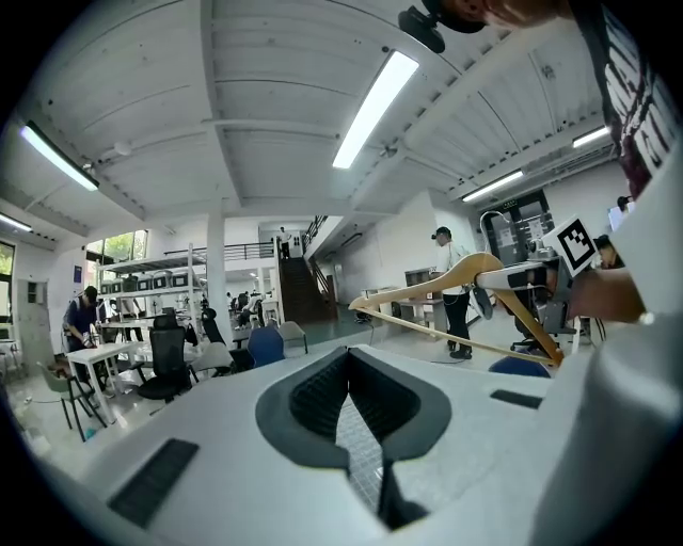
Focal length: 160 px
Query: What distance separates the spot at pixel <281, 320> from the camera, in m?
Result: 4.035 m
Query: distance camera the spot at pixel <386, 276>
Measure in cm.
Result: 409.7 cm
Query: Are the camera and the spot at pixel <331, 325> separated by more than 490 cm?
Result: Nope
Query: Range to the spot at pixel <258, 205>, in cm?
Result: 242.3 cm
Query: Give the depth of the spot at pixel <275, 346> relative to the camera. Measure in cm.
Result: 177.6 cm
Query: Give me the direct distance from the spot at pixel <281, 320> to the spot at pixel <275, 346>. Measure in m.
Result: 2.448 m
